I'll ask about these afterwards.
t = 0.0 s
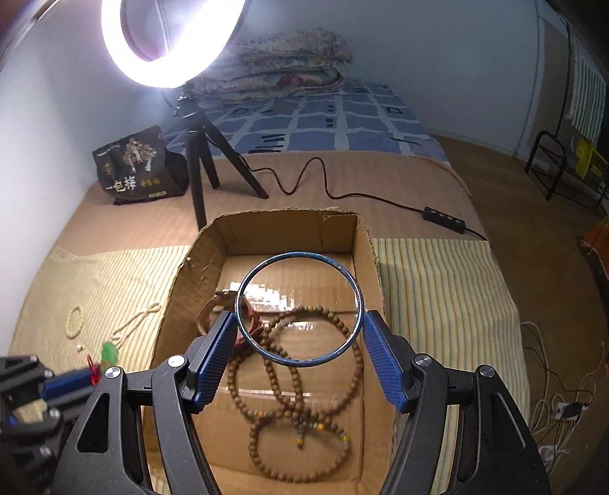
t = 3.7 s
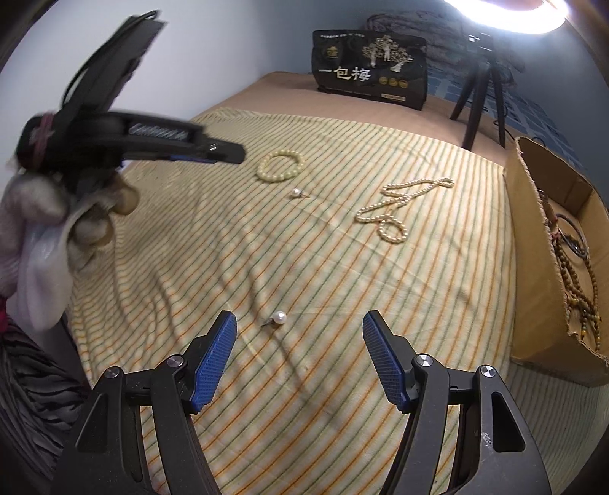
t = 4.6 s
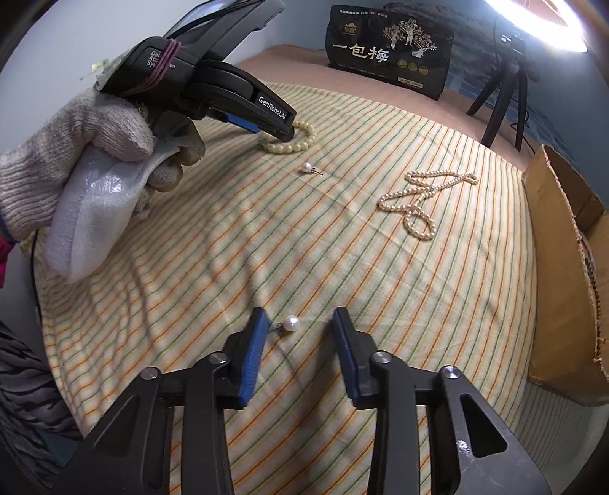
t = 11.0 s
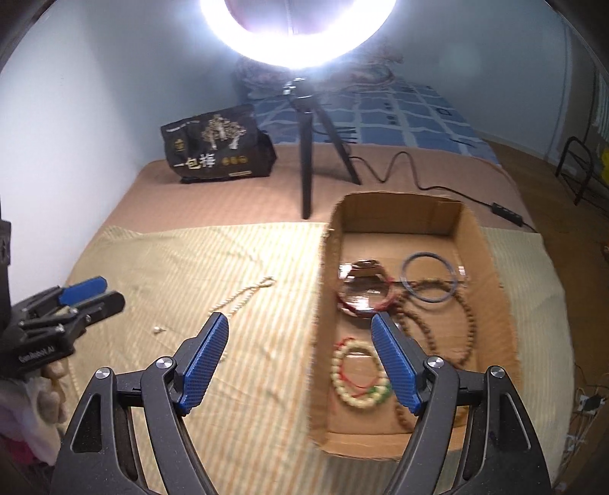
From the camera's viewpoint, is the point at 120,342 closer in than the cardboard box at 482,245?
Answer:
No
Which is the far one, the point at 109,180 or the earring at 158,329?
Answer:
The point at 109,180
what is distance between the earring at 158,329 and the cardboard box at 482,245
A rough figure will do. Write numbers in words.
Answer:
Forty-one centimetres
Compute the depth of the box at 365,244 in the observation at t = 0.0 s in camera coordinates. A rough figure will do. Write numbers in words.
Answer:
Twenty-one centimetres
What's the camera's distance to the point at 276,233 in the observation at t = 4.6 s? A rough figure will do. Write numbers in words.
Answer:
Fifteen centimetres
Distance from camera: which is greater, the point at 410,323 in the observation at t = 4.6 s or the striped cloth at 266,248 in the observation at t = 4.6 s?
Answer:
The striped cloth at 266,248 in the observation at t = 4.6 s
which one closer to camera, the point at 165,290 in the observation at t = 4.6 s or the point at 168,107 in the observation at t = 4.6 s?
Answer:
The point at 168,107 in the observation at t = 4.6 s
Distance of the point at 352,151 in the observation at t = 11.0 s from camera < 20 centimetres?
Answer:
No
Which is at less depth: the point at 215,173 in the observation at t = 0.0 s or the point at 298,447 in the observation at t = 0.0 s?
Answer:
The point at 298,447 in the observation at t = 0.0 s
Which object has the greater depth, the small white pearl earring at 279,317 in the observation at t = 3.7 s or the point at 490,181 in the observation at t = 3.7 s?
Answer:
The point at 490,181 in the observation at t = 3.7 s
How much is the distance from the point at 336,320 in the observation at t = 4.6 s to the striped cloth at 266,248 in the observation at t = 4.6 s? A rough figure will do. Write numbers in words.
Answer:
Seven centimetres
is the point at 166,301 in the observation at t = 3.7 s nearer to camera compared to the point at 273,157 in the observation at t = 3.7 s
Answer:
Yes
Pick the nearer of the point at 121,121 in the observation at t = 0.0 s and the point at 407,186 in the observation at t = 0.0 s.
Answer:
The point at 407,186 in the observation at t = 0.0 s
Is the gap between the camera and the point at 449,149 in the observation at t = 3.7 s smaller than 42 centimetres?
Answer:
Yes
